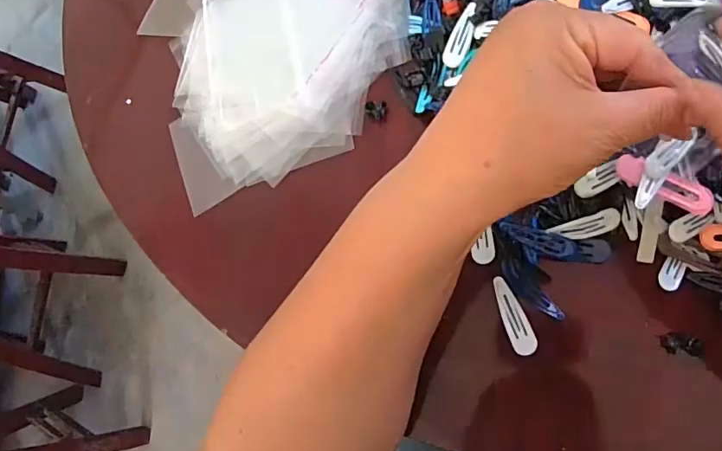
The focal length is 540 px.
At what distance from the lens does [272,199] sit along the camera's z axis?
13.79 inches

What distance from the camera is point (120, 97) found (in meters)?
0.41

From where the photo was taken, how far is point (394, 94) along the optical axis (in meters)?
0.34

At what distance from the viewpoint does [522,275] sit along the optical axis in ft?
0.96

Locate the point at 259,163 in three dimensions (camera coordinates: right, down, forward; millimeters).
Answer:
(-70, -41, 354)

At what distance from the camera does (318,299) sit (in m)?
0.24

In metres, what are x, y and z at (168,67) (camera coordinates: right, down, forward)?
(-0.162, -0.123, 0.401)

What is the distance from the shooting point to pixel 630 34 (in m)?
0.18

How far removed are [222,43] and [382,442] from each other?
29.1 cm

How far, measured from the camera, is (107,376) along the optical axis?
1291 mm

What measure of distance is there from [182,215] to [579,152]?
28.4cm

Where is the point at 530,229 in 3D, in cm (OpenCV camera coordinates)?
(9.7, 0.2, 29.4)

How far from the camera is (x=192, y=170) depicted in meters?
0.37

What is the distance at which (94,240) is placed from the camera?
1318 mm
